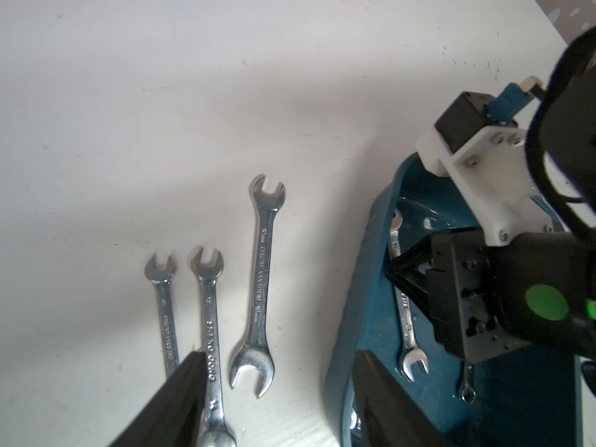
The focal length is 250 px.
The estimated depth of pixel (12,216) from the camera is 18.4 cm.
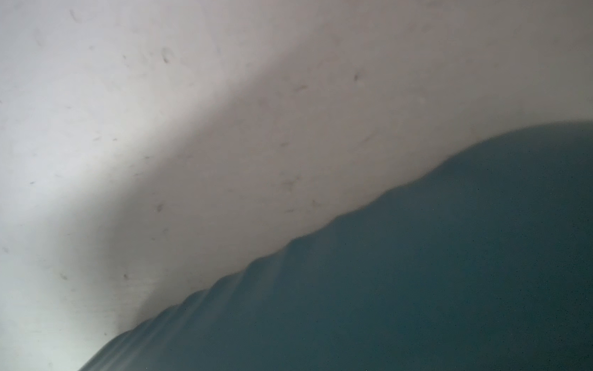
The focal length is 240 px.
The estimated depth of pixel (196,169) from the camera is 8.0 cm.
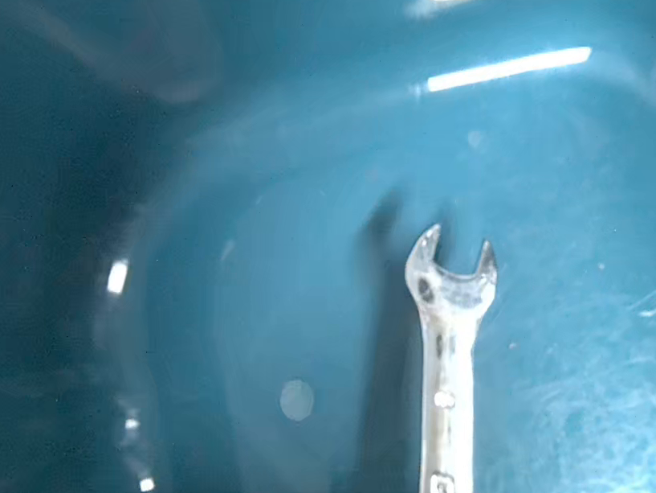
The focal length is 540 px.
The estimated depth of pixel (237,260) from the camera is 12.5 cm.
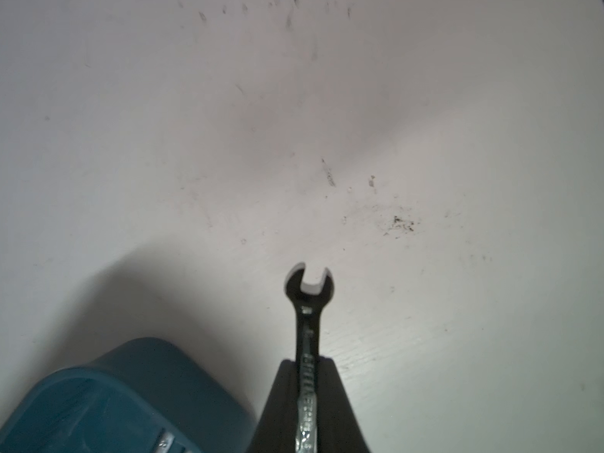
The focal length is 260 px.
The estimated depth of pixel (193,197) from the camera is 21.0 cm.
